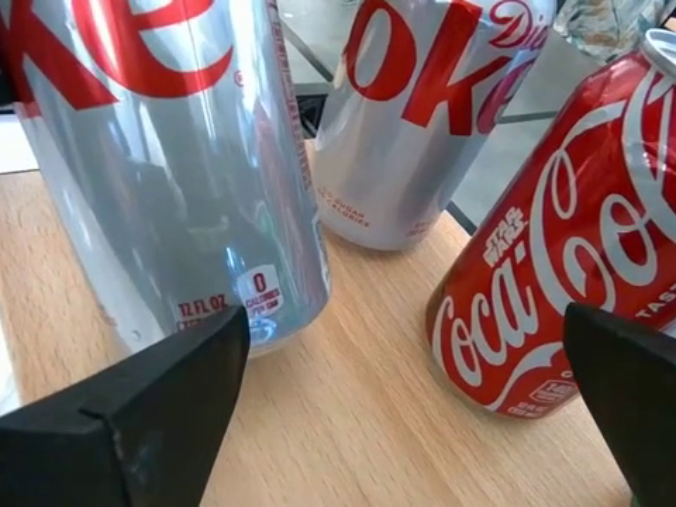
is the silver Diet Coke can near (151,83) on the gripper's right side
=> no
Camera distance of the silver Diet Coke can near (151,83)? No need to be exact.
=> 9 cm
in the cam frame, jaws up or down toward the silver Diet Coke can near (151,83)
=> up
